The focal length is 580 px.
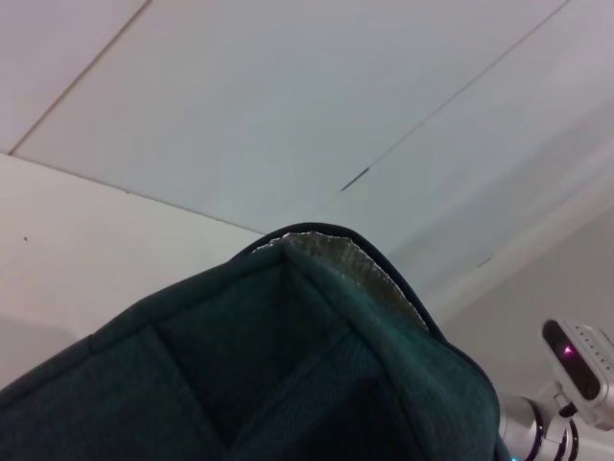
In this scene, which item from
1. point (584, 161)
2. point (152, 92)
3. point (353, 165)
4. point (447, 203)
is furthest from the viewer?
point (584, 161)

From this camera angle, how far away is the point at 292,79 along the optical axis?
494 millimetres

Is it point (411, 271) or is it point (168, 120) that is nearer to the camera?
point (168, 120)

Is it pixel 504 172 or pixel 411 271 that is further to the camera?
pixel 411 271

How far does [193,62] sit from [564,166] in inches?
31.60

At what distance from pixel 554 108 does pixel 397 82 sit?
0.340 meters

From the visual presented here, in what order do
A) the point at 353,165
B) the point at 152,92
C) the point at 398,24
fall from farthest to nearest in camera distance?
the point at 353,165
the point at 398,24
the point at 152,92

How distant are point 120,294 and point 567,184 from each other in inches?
37.78

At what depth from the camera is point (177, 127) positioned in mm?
476

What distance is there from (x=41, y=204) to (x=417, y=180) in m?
0.499

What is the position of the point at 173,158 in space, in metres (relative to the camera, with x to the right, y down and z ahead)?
(-0.110, -0.064, 0.505)

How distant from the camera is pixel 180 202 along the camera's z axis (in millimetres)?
564

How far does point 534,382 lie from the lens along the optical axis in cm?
147.1

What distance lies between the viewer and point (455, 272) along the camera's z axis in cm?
124.1

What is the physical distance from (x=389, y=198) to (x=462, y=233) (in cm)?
32.6

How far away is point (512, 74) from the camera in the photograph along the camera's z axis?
66.8cm

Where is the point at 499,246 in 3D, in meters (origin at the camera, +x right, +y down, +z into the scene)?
(0.419, 0.028, 1.239)

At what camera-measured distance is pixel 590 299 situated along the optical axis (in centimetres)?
148.7

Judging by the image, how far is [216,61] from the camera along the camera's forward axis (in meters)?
0.439

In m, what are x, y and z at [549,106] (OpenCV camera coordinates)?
(0.332, -0.169, 0.787)

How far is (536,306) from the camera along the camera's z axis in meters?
1.519

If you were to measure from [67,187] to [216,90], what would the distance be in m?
0.136

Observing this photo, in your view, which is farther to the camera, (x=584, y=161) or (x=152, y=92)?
(x=584, y=161)
